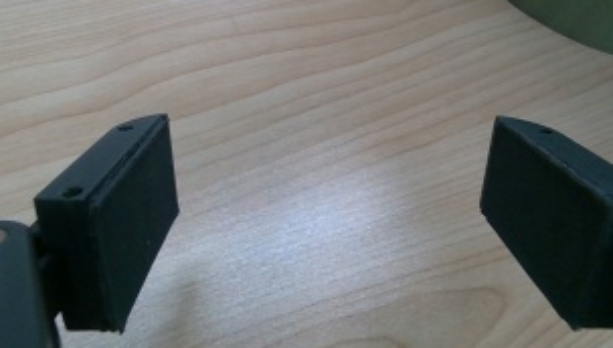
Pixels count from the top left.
measured depth of the spot at column 219, row 172 = 14.6 centimetres.
farther from lens, the spot at column 104, row 21 or the spot at column 253, row 164 = The spot at column 104, row 21.
nearest to cam (the spot at column 144, row 336|the spot at column 603, row 134) = The spot at column 144, row 336.
range to the spot at column 371, row 257 = 13.8 centimetres.
distance camera to the spot at column 276, row 294 = 12.9 centimetres.
distance the spot at column 603, row 134 to the spot at column 253, row 164 = 14.1 centimetres.
